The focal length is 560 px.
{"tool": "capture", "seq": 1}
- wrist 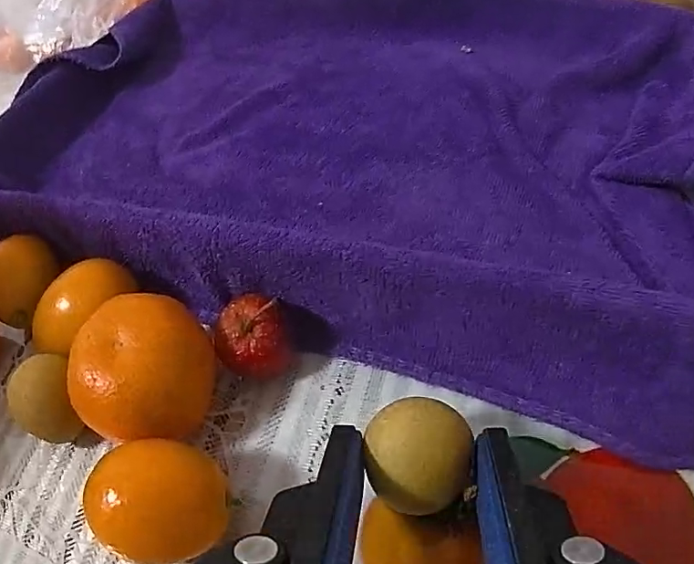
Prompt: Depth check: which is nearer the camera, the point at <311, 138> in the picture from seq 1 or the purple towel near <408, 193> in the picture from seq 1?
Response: The purple towel near <408, 193> in the picture from seq 1 is closer.

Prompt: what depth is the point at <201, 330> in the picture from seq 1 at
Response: Depth: 14.3 cm.

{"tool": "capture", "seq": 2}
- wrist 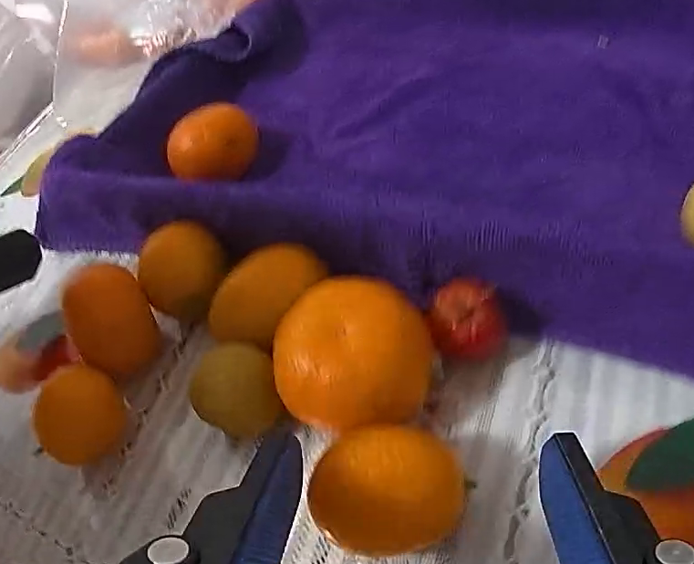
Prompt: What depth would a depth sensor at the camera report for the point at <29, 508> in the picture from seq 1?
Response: The point at <29, 508> in the picture from seq 1 sits about 14.0 cm away.

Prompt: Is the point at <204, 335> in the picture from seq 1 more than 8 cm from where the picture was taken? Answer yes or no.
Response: Yes

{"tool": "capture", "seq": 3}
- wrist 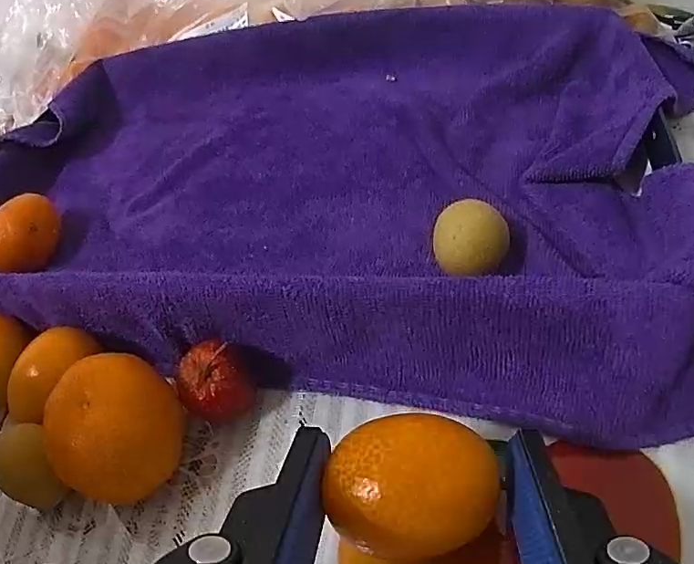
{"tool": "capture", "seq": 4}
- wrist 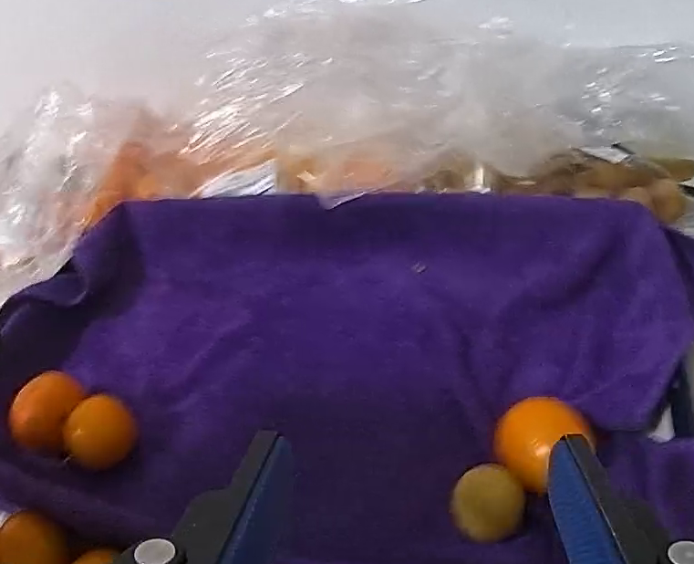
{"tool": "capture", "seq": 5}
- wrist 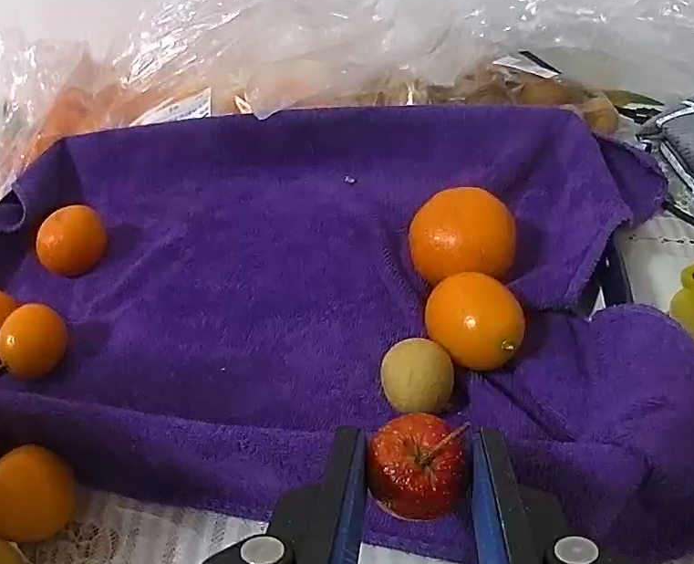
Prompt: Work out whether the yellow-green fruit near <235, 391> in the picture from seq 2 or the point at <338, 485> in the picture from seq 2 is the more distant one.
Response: The yellow-green fruit near <235, 391> in the picture from seq 2, it's more distant.

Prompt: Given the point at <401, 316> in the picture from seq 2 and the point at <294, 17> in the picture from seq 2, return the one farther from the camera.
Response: The point at <294, 17> in the picture from seq 2 is the farther one.

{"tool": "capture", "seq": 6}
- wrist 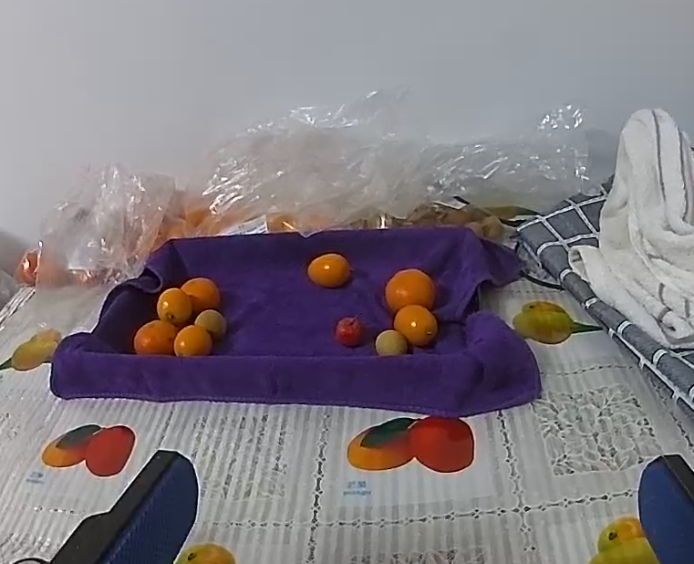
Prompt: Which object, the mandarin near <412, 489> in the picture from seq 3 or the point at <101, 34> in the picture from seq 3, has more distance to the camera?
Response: The point at <101, 34> in the picture from seq 3 is deeper.

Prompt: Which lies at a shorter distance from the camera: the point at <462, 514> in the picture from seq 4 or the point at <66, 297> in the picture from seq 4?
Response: the point at <462, 514> in the picture from seq 4

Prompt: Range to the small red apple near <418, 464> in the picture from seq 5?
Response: It's roughly 10.7 cm from the lens.

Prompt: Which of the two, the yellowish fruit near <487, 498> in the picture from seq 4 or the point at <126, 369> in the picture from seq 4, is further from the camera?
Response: That would be the point at <126, 369> in the picture from seq 4.

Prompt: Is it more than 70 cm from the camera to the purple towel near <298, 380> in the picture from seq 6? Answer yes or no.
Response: No

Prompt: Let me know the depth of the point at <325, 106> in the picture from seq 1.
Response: The point at <325, 106> in the picture from seq 1 sits about 24.6 cm away.

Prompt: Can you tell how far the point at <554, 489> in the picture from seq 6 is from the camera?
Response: Close to 30.5 cm.

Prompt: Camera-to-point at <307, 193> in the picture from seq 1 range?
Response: It's 20.6 cm away.

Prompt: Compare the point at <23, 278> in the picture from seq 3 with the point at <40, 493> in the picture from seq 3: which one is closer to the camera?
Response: The point at <40, 493> in the picture from seq 3 is in front.

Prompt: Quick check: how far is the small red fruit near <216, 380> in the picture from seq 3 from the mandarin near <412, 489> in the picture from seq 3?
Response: roughly 7.1 cm

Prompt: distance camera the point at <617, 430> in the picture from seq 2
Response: About 13.1 cm.

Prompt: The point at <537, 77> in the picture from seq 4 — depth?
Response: It's about 27.1 cm away.

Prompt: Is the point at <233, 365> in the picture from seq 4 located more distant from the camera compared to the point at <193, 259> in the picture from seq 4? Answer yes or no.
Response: No

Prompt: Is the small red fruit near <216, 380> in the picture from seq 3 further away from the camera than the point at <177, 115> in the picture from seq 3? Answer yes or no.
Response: No

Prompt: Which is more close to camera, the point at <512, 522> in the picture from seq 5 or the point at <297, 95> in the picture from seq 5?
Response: The point at <512, 522> in the picture from seq 5 sits closer.

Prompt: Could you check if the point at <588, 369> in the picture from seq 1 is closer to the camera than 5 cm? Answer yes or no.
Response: No

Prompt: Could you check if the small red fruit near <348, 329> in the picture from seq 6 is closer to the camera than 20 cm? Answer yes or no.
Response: No

